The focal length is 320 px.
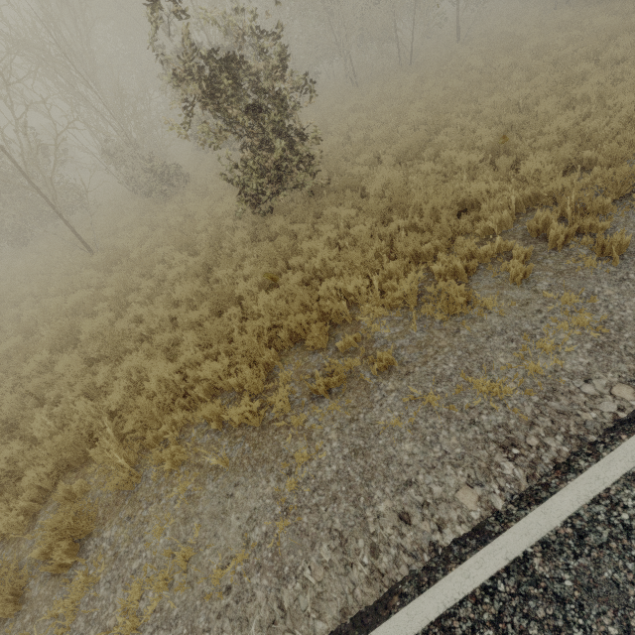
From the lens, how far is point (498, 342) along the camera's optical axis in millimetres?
4227

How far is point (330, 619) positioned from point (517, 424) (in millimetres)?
2622

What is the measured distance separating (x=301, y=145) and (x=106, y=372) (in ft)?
22.3

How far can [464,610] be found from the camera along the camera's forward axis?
2469 millimetres

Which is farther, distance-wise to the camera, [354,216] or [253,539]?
[354,216]

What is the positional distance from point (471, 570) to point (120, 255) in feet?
40.8

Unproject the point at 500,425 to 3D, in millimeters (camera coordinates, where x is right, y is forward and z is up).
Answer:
(2016, 3496, -1185)

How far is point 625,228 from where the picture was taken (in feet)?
16.2

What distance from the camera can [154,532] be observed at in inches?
150

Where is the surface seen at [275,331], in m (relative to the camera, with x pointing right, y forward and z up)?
(-0.79, 5.92, -0.27)

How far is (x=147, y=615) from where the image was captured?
3240 mm

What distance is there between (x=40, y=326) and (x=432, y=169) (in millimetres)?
11901

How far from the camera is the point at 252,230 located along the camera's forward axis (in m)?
9.70

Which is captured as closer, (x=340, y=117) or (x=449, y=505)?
(x=449, y=505)

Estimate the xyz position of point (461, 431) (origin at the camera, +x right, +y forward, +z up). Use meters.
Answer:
(1.63, 3.58, -1.28)

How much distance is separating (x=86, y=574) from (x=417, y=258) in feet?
22.3

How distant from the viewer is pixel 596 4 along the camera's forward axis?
13711 millimetres

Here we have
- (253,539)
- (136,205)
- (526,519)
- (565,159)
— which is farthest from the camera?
(136,205)

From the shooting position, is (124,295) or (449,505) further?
(124,295)

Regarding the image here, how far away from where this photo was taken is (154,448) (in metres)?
4.57

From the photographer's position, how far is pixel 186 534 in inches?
148

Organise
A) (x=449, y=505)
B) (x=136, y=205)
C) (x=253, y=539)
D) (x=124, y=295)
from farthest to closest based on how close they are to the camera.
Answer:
(x=136, y=205) > (x=124, y=295) > (x=253, y=539) > (x=449, y=505)

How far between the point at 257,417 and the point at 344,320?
2.22 m
